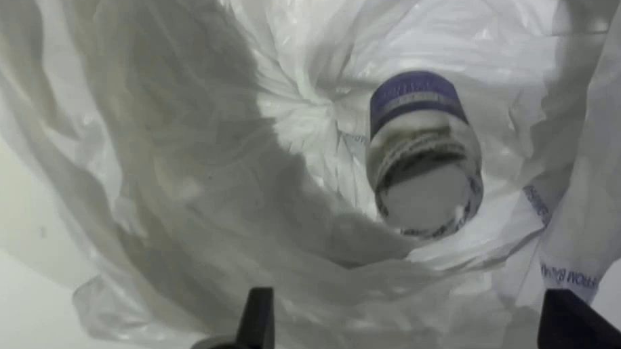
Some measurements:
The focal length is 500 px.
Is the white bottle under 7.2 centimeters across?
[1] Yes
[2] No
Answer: [1]
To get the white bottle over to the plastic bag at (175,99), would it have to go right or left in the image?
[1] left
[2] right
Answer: [1]
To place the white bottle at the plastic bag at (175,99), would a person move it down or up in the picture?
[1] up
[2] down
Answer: [1]
